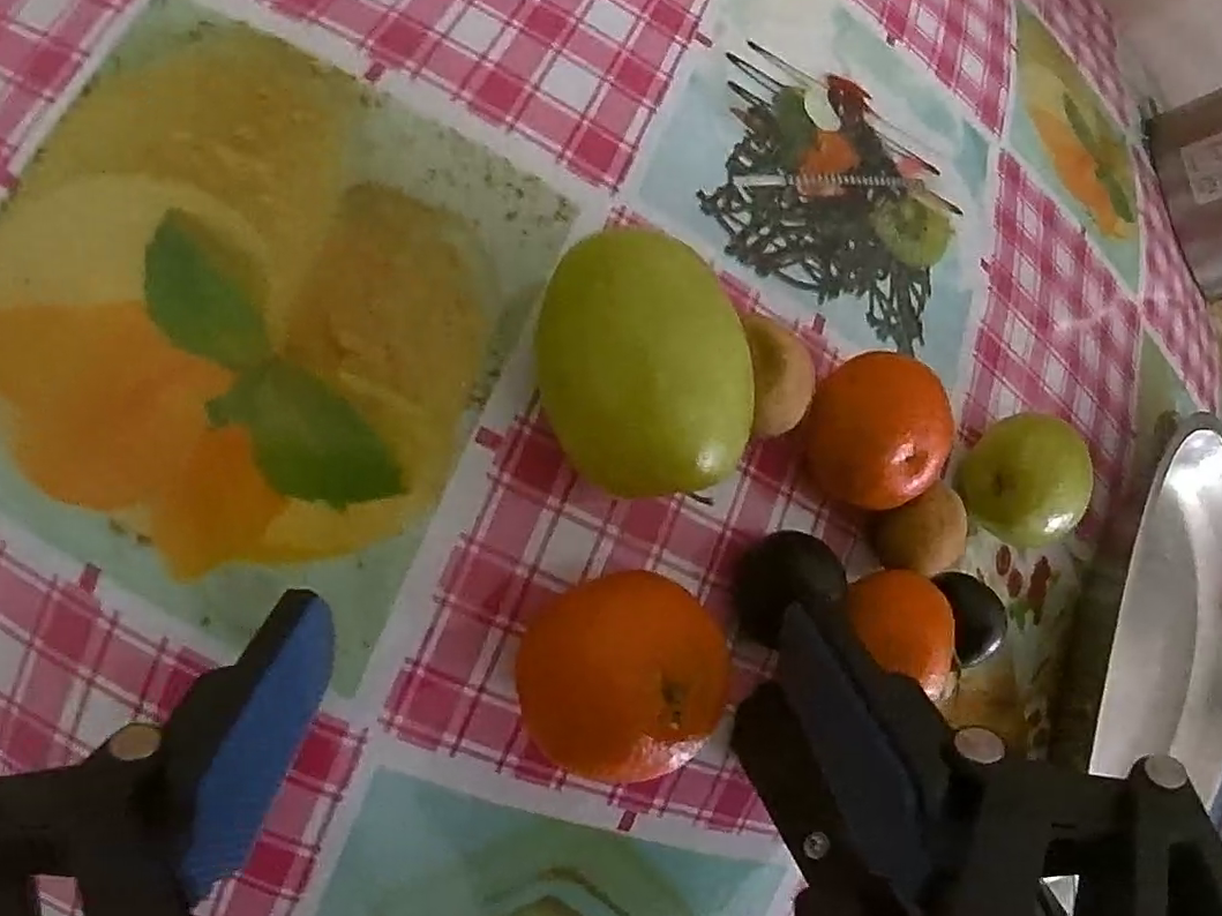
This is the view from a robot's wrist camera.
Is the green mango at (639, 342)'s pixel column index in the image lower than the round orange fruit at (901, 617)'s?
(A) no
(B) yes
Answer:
B
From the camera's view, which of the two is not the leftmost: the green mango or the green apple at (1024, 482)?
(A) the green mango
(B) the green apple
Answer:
B
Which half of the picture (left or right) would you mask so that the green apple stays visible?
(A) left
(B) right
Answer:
A
